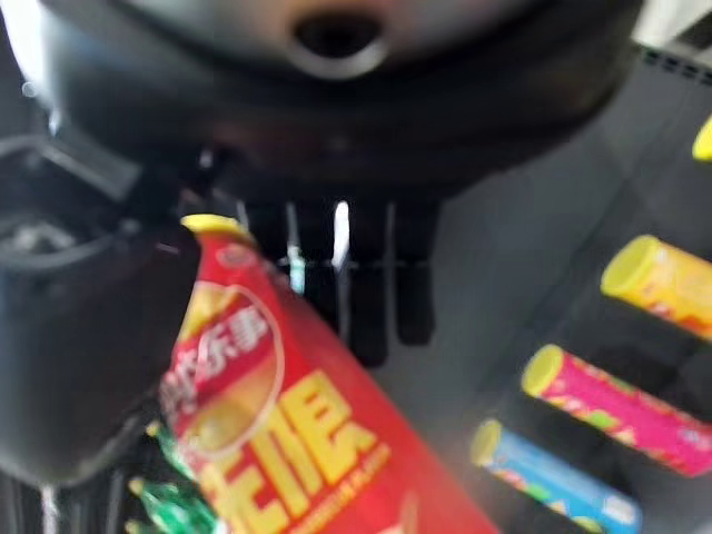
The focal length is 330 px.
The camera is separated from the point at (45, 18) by 3.8 cm.
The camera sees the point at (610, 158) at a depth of 42.7 cm.
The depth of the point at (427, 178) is 6.2 cm.
